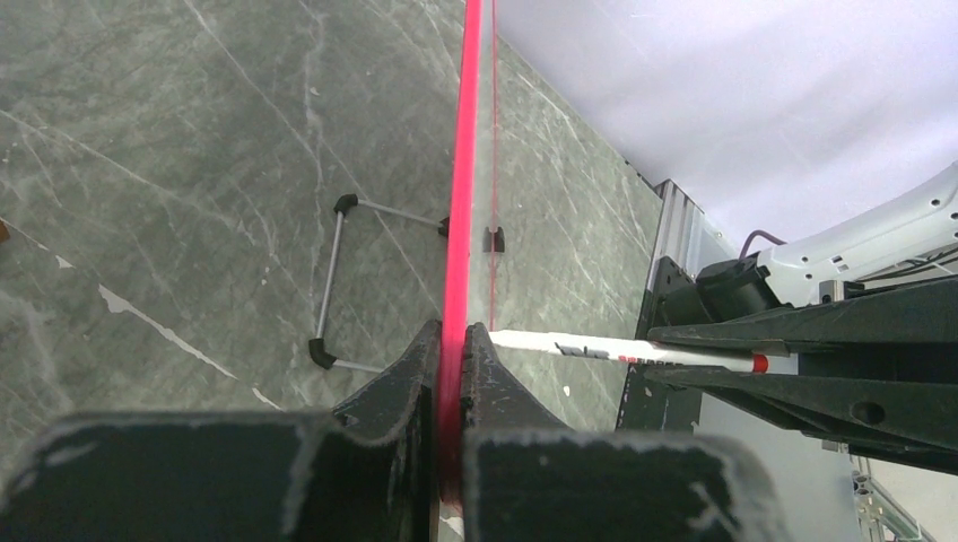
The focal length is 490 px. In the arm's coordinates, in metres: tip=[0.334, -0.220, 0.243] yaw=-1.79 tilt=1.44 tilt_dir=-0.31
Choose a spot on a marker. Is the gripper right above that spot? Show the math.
Marker: at (627, 350)
Spot straight below the gripper: (270, 448)
Offset right in the image ≈ 0.098 m
Offset up in the image ≈ 0.021 m
Image right, in the arm's axes = (cos(yaw), sin(yaw)) = (cos(-1.79), sin(-1.79)) = (-0.217, -0.976)
Image up, in the arm's axes = (-sin(yaw), cos(yaw)) = (0.976, -0.217)
Move = offset right · image right + offset up · image up = 0.098 · (-0.217, -0.976) + 0.021 · (0.976, -0.217) = (-0.001, -0.100) m
Target = tip + move = (0.334, -0.220) + (-0.001, -0.100) = (0.333, -0.320) m
Distance to move = √((-0.001)² + (-0.100)²) = 0.100 m
Lined up (within 0.02 m)? 0.100 ≥ 0.02, so no
